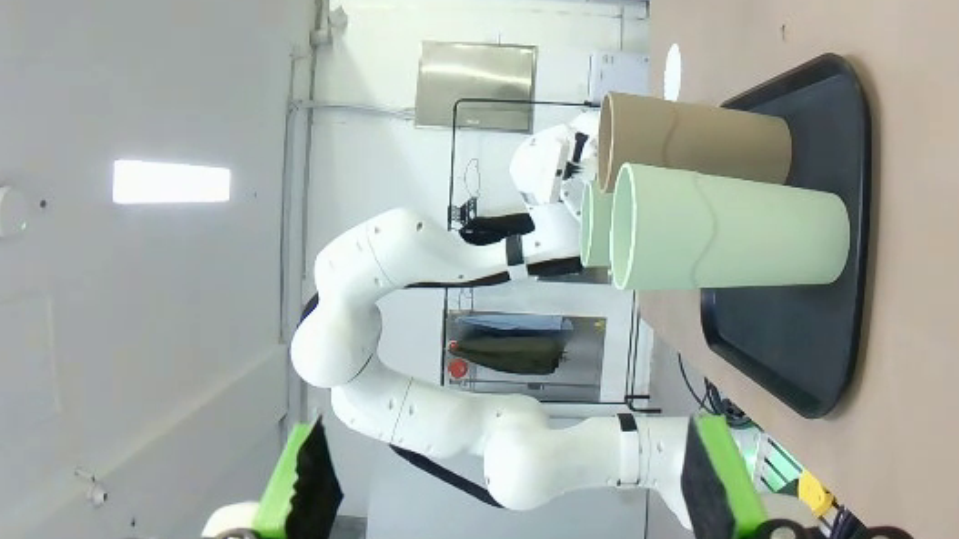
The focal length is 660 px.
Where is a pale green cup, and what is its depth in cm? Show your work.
Position in the image: (692, 230)
Opposite edges: (726, 286), (734, 179)
Apparent span = √((734 - 726)² + (286 - 179)²) = 107 px
Actual span ≈ 7.1 cm
Depth = focal length × actual span / apparent span = 660 × 7.1 / 107 = 43.8 cm
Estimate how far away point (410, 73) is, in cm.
447.6
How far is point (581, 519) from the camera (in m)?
4.266
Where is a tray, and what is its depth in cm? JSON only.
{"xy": [788, 335], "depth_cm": 50.0}
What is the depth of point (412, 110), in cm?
444.6
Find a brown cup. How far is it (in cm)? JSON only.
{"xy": [716, 141], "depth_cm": 50.7}
